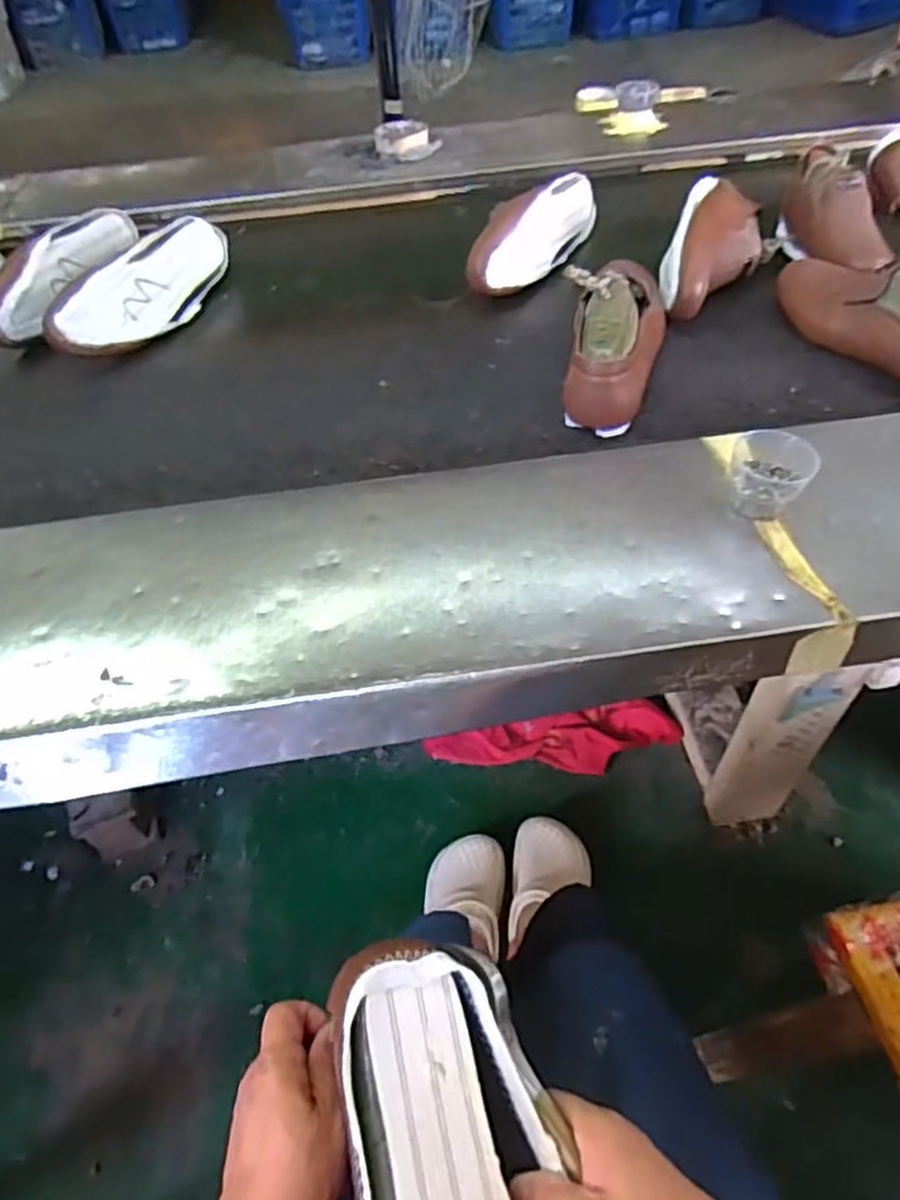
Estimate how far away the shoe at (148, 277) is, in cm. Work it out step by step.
Edges: (54, 347), (227, 239)
Real span parallel to the image plane ~ 25.6 cm
Span in the image = sqrt((227 - 54)**2 + (347 - 239)**2) = 204 px
Focal length ~ 730 px
Depth = focal length * real span / span in the image = 730 * 25.6 / 204 = 91.6 cm
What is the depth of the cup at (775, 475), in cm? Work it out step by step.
Edges: (730, 468), (820, 468)
Real span parallel to the image plane ~ 7.3 cm
Span in the image = 820 - 730 = 90 px
Depth = focal length * real span / span in the image = 730 * 7.3 / 90 = 59.2 cm
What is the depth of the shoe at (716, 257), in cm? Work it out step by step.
Edges: (733, 184), (678, 320)
Real span parallel to the image plane ~ 17.7 cm
Span in the image = sqrt((733 - 678)**2 + (320 - 184)**2) = 147 px
Depth = focal length * real span / span in the image = 730 * 17.7 / 147 = 87.9 cm
